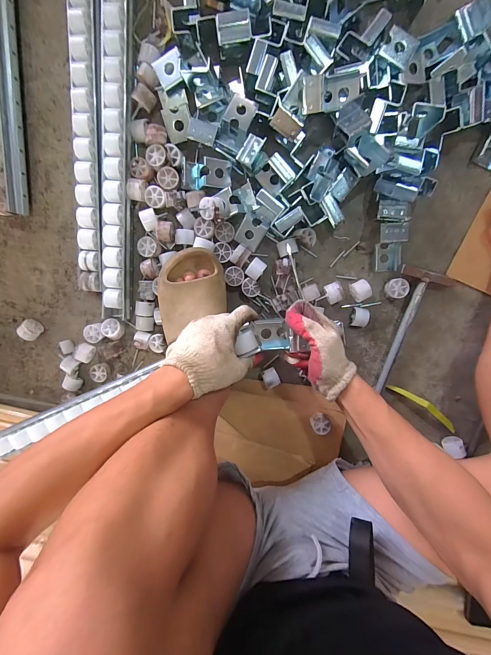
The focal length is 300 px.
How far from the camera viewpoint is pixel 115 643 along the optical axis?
14.7cm

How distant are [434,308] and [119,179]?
0.592 m

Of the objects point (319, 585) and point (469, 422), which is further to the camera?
point (469, 422)

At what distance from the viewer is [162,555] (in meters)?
0.200

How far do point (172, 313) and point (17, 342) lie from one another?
0.358 m

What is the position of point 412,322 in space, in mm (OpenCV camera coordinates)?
(294, -9, 522)

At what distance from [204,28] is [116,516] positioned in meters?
0.668

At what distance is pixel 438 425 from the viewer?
55.8 cm

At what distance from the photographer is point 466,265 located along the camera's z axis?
1.730ft

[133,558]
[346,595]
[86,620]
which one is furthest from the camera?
[346,595]

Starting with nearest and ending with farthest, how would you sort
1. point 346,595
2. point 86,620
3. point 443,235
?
point 86,620, point 346,595, point 443,235

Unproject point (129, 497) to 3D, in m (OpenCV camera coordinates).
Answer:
(-0.087, 0.128, 0.223)

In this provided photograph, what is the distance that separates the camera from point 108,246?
512 millimetres

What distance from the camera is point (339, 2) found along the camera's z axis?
0.452m

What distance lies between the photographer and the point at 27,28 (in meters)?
0.488

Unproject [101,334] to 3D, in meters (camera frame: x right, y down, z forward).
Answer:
(-0.267, 0.014, 0.549)

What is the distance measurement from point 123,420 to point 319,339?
0.797 feet

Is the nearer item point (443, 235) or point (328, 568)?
point (328, 568)

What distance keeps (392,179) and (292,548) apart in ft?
1.858

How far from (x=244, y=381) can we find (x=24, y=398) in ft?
1.495

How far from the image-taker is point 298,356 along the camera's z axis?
0.422 m

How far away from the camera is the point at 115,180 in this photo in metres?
0.489

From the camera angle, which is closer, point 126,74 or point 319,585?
point 319,585
